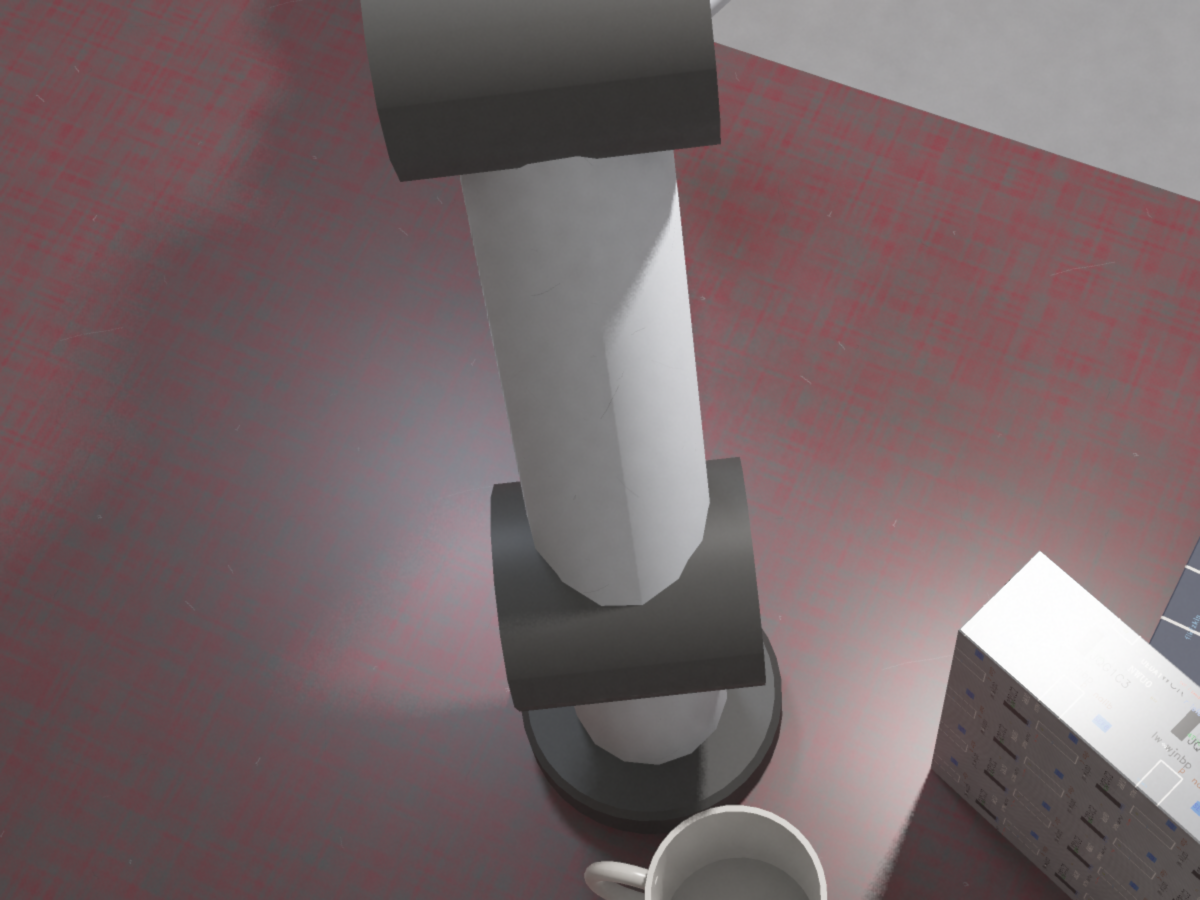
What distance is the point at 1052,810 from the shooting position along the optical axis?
3.360 feet

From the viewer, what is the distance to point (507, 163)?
0.758 m

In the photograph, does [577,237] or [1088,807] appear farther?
[1088,807]

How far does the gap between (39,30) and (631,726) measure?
2.225 ft

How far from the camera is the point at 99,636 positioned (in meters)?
1.219

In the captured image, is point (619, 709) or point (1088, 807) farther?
point (619, 709)

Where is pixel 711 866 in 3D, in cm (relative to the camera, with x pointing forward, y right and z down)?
(112.6, 6.0, 22.5)

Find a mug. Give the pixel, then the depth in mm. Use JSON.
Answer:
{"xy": [720, 862], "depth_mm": 1127}

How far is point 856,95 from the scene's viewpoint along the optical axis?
133.4 centimetres

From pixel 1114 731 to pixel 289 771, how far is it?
1.573 ft

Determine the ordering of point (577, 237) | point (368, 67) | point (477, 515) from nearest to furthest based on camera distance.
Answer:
point (577, 237) → point (477, 515) → point (368, 67)

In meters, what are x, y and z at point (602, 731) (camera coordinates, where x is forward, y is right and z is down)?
(1.094, 0.001, 0.148)

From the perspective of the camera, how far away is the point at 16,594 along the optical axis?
1.235m

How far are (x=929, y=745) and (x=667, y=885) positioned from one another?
0.558 ft

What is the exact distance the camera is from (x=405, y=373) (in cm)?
127.6

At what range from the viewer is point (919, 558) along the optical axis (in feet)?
3.923

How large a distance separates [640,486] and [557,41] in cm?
23.8

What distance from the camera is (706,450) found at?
123.6 centimetres
